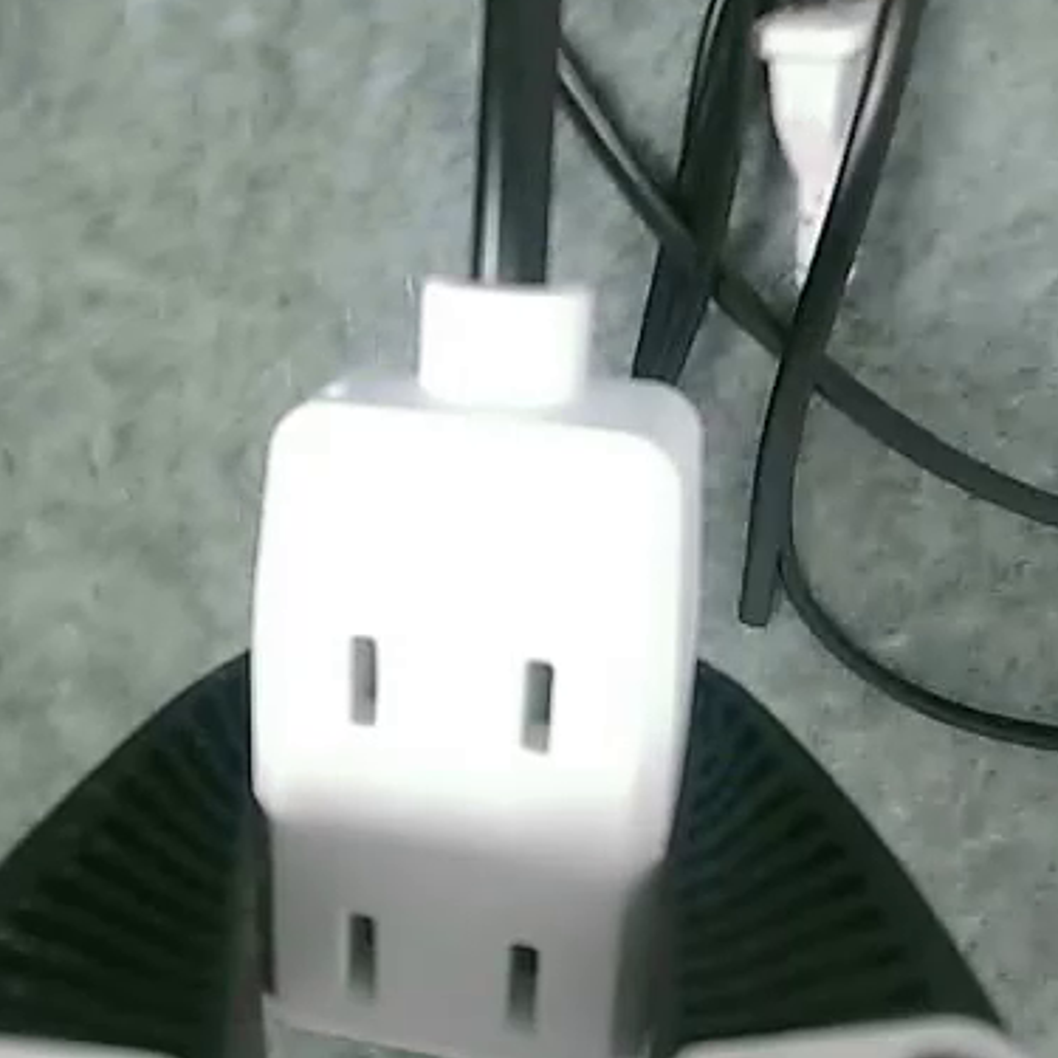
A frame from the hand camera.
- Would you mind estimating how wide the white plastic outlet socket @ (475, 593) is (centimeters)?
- Approx. 3.6 cm
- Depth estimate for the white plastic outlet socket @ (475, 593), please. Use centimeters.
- Approx. 10.0 cm
